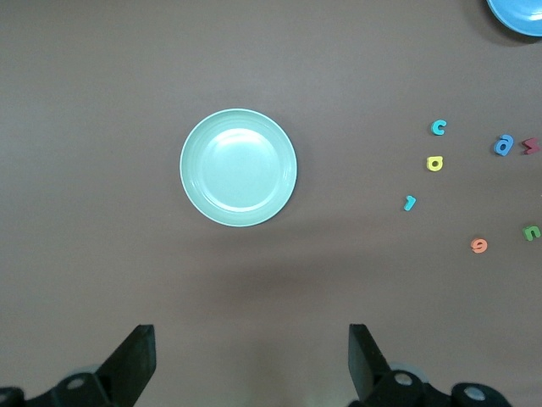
sideways + vertical offset from gripper axis to the green plate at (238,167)
(A) left: 5.1 centimeters / down: 9.5 centimeters
(B) right: 5.1 centimeters / down: 9.5 centimeters
(C) left: 5.1 centimeters / up: 9.5 centimeters
(D) right: 5.1 centimeters / up: 9.5 centimeters
C
remaining gripper advance to the green plate?
(A) 74.1 centimeters
(B) 41.4 centimeters
B
